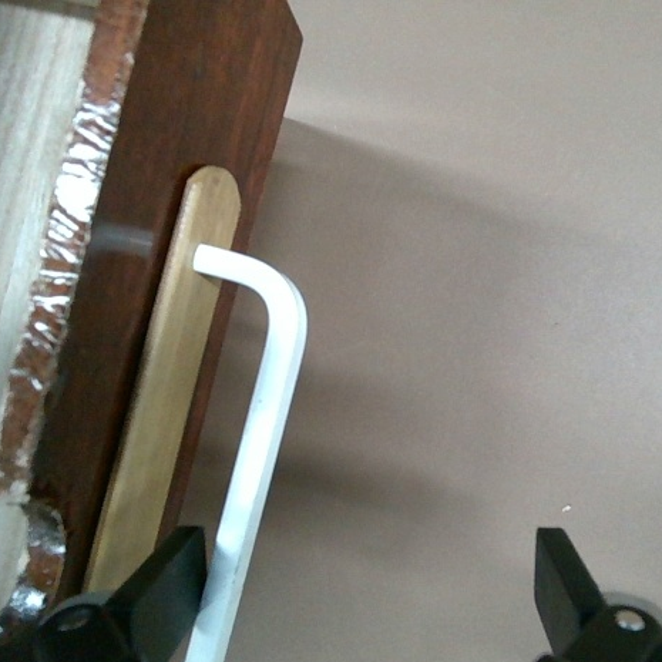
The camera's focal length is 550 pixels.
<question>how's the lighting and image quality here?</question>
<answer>Lit well enough to see clearly, with soft shadows on the plain surface and some bright glare on the shiny edge at left.</answer>
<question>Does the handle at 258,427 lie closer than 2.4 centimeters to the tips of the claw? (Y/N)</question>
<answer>N</answer>
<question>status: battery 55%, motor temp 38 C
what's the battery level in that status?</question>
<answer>55%</answer>
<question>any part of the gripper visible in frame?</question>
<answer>Yes, at the bottom edge.</answer>
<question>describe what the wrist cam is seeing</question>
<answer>A white bent bar is fixed to a light wood strip on a dark reddish-brown wooden piece, with a plain greyish-beige surface behind and black gripper parts along the bottom.</answer>
